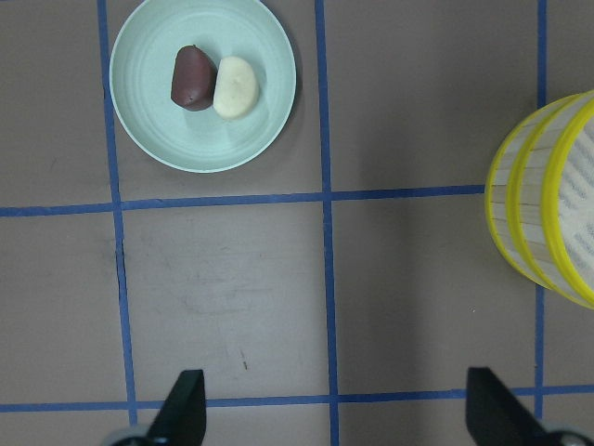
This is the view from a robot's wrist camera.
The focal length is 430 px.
**Question:** How far is the point at (510, 100) from me, looking through this camera? No need to be exact.
**Answer:** 47 cm or so.

**Question:** Report the depth value at the point at (509, 278). No need to be exact.
**Answer:** It's about 49 cm away.

**Question:** How far is the point at (265, 275) from where the picture was taken? No need to be exact.
**Answer:** That's 50 cm.

**Question:** Find the distance between the point at (290, 319) and the camera. No need to be exact.
**Answer:** That's 50 cm.

**Question:** Looking at this photo, what's the depth of the point at (448, 284)? No need to be exact.
**Answer:** Approximately 49 cm.

**Question:** Find the depth of the point at (332, 243). No need to be exact.
**Answer:** It's about 49 cm away.

**Question:** I'd like the distance from the camera to the point at (493, 84). No need to be exact.
**Answer:** Depth: 47 cm.

